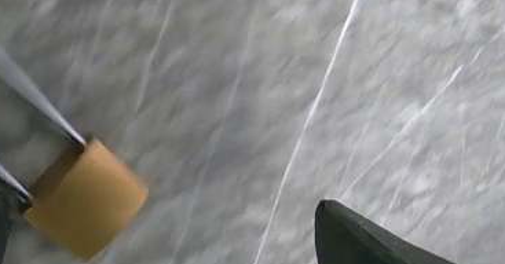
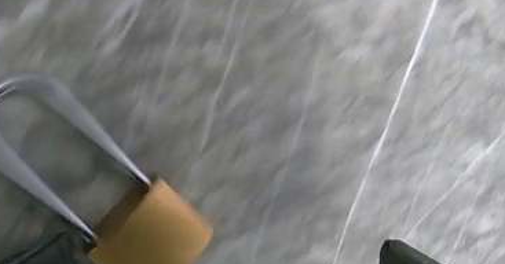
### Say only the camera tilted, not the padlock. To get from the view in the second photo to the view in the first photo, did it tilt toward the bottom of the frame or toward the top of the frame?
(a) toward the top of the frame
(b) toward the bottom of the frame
b

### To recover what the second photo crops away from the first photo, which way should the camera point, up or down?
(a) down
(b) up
a

